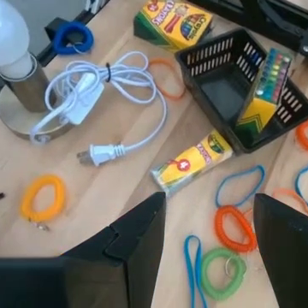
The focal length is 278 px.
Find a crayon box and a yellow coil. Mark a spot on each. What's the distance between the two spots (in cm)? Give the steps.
Crayon box: pixel (191, 160), depth ≈ 32.1 cm
Yellow coil: pixel (43, 197), depth ≈ 30.9 cm
Difference across the image ≈ 17.1 cm
Depth difference = 32.1 − 30.9 = 1.2 cm
Distance = √(difference across the image² + depth difference²) = √(17.1² + 1.2²) = 17.1 cm
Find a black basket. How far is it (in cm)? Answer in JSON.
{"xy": [212, 64], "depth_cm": 39.1}
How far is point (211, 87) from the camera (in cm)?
39.1
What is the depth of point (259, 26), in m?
0.43
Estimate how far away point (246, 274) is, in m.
0.30
